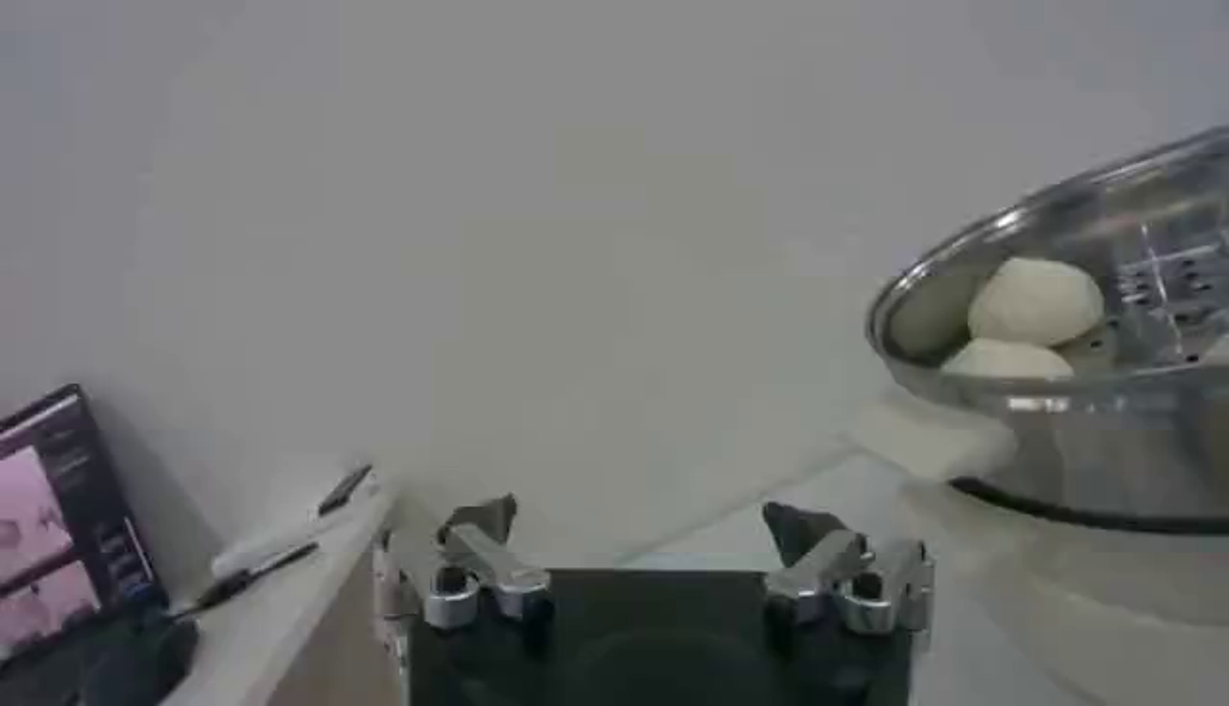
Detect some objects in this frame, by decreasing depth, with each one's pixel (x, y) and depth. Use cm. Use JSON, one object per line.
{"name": "white steamed bun", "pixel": [1039, 302], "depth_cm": 40.8}
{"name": "white steamed bun", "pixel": [980, 357], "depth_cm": 36.6}
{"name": "metal steamer pot", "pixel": [1137, 440], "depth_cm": 24.4}

